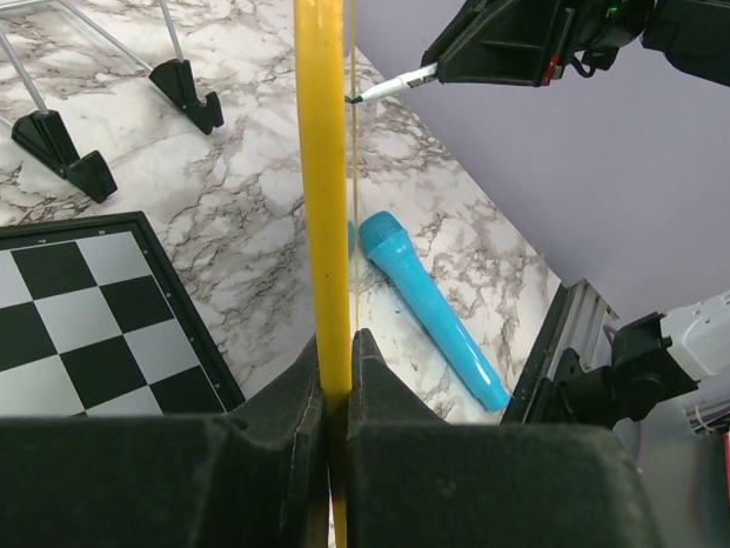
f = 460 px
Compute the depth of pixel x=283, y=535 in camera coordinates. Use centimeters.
6.1 cm
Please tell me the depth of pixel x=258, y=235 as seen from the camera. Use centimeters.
41.9 cm
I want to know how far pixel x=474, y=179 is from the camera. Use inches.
32.4 in
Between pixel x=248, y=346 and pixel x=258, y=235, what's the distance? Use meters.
0.113 m
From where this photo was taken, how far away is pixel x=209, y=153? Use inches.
17.3 in
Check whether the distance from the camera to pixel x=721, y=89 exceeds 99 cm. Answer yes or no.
no
